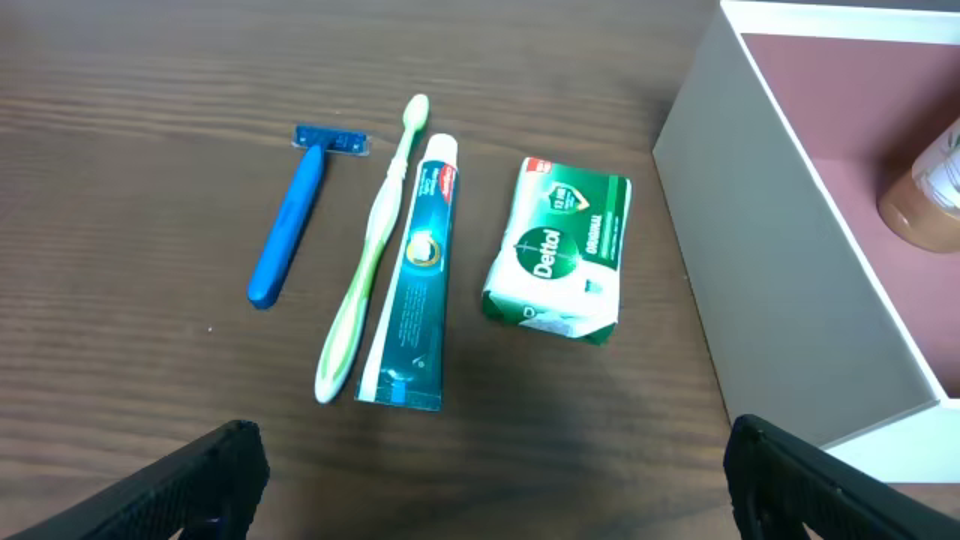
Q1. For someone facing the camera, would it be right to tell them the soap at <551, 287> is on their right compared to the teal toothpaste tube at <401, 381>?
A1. no

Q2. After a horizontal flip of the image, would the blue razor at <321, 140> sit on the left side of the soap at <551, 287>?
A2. no

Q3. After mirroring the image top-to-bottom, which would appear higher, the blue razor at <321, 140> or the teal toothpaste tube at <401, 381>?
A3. the teal toothpaste tube

